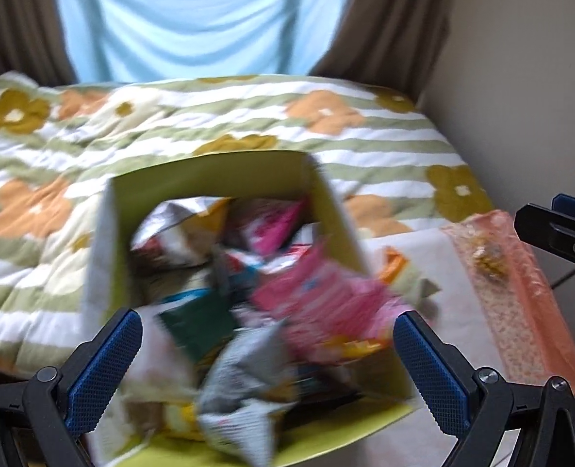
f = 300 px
- Depth to the silver-grey pillow-shaped bag at (245, 386), please.
a. 8.6 cm
b. 41.0 cm
c. 89.8 cm
d. 18.7 cm
- d
- I need the depth offset of pixel (484, 159) relative to the open cardboard box at (346, 231), please.
a. 106.7 cm
b. 68.7 cm
- b
- the depth at pixel (404, 189)?
a. 31.8 cm
b. 82.5 cm
c. 51.2 cm
- b
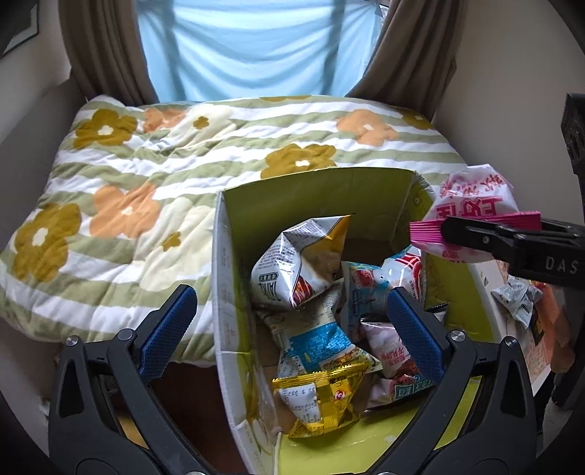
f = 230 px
- Depth to the quilt at (182, 171), please.
a. 66.8 cm
b. 124.4 cm
c. 35.9 cm
d. 231.6 cm
- a
- the depth at the light blue sheet at (255, 48)?
a. 820.0 cm
b. 192.5 cm
c. 397.3 cm
d. 93.3 cm
- d
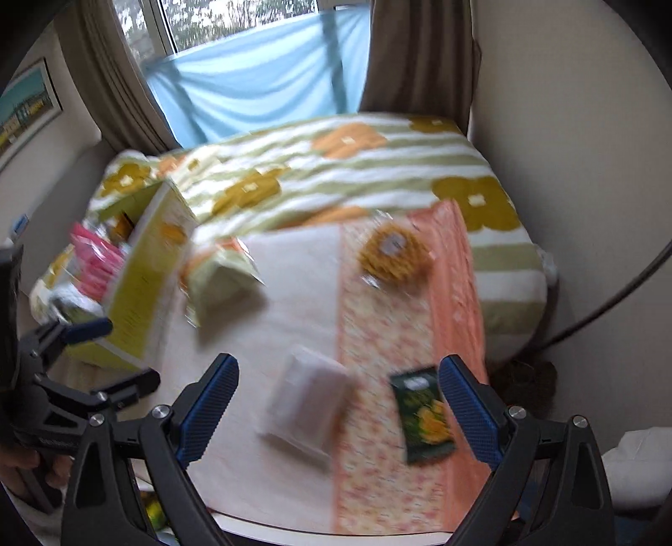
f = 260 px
- Depth to the dark green packet at (423, 420), please.
a. 21.7 cm
b. 9.9 cm
- a
- the depth at the white pack at (307, 403)?
a. 23.4 cm
b. 131.4 cm
c. 41.6 cm
d. 73.9 cm
- a
